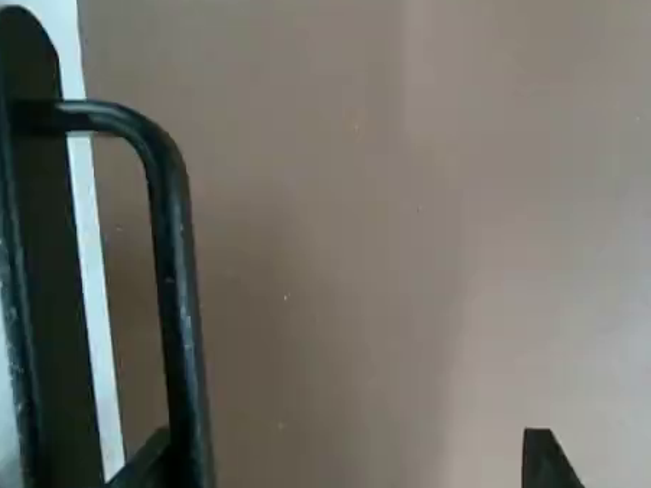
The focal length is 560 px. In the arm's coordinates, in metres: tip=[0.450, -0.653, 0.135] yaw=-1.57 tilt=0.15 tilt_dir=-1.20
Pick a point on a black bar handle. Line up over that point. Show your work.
Black bar handle: pixel (33, 116)
Going straight down, the gripper lands at: (342, 337)
Offset right in the picture ≈ -0.073 m
Offset up in the picture ≈ 0.084 m
Picture right, in the arm's axes = (cos(yaw), sin(yaw)) = (cos(-1.57), sin(-1.57)) = (0.001, -1.000)
Picture up, in the arm's axes = (-sin(yaw), cos(yaw)) = (1.000, 0.001)
Move = offset right × picture right + offset up × picture up = -0.073 × (0.001, -1.000) + 0.084 × (1.000, 0.001) = (0.084, 0.073) m
Goal = tip + move = (0.450, -0.653) + (0.084, 0.073) = (0.534, -0.580) m
Length of the move = √(0.084² + 0.073²) = 0.111 m
Lined up already (within 0.02 m)? 0.111 ≥ 0.02, so no
